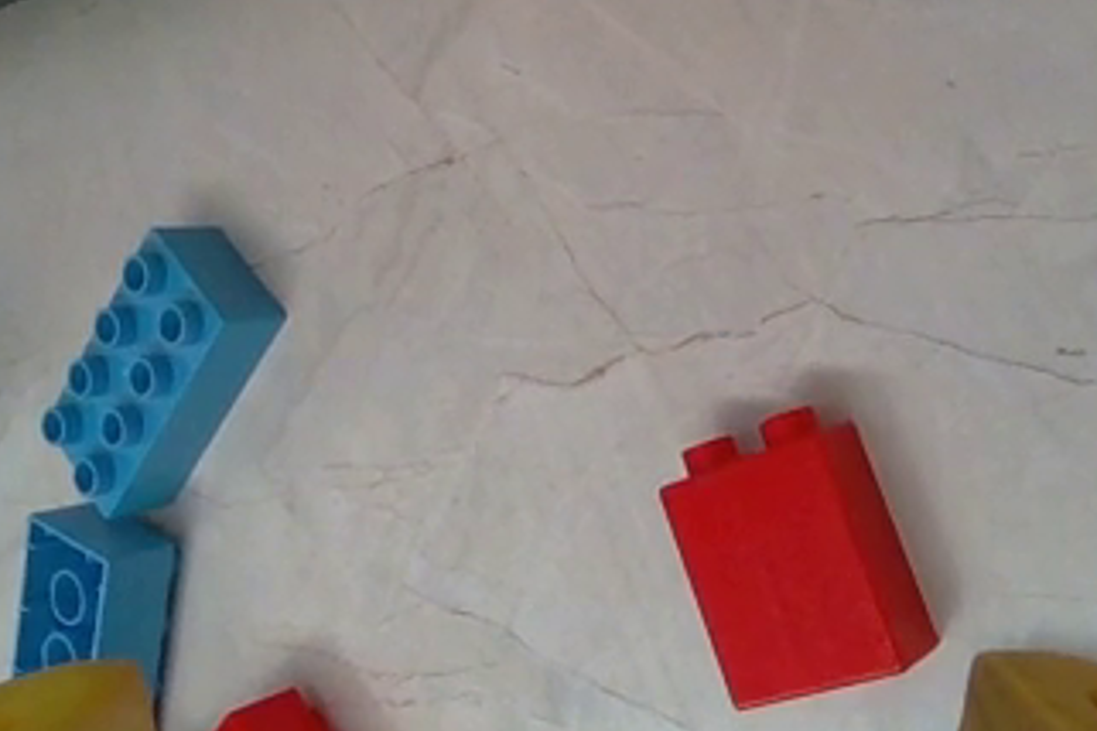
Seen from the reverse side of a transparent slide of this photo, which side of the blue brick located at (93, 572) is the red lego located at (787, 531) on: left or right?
left
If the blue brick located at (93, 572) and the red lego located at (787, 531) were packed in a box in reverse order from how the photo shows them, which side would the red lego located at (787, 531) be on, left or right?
left
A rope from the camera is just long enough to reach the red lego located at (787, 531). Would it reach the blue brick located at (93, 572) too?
no
